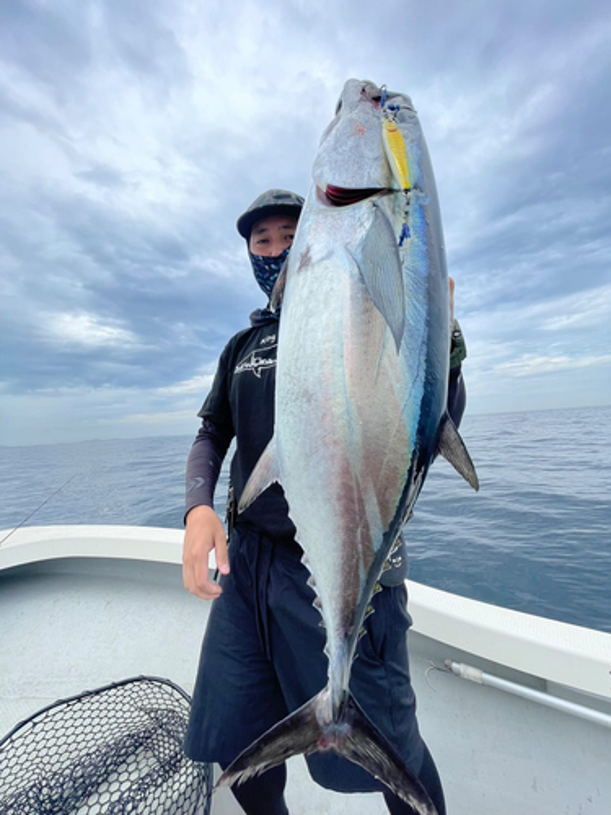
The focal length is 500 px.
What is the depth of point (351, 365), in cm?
72.0
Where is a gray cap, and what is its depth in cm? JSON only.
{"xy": [269, 209], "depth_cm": 119.1}
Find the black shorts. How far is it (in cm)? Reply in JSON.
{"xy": [295, 665], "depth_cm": 99.9}
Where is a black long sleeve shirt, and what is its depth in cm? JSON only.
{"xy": [254, 422], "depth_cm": 111.3}
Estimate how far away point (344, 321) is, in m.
0.730
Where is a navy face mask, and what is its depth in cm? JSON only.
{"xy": [268, 269], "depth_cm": 120.4}
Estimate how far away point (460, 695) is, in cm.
152.3
